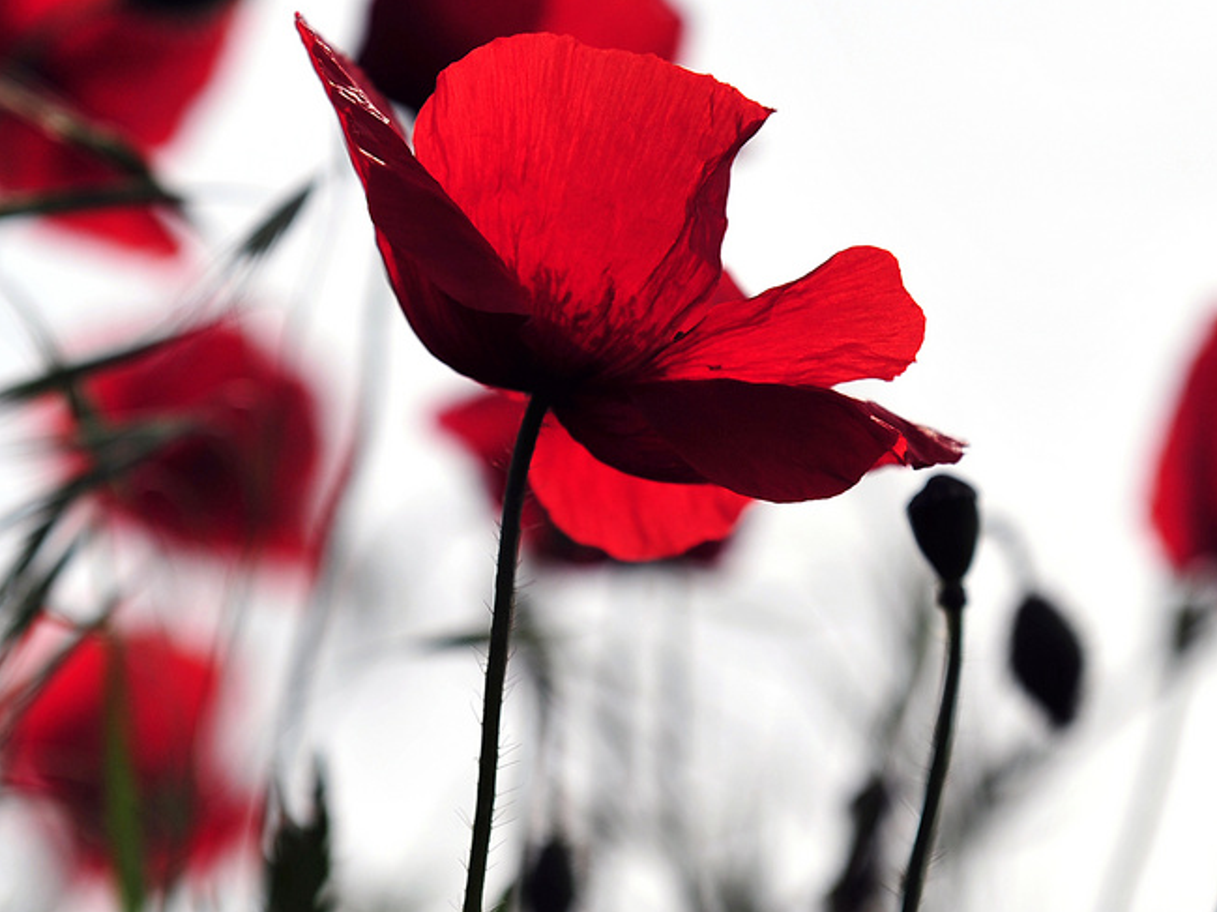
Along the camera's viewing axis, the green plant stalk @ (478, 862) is 11.5 inches out.
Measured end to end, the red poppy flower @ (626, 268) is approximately 2.6 inches.
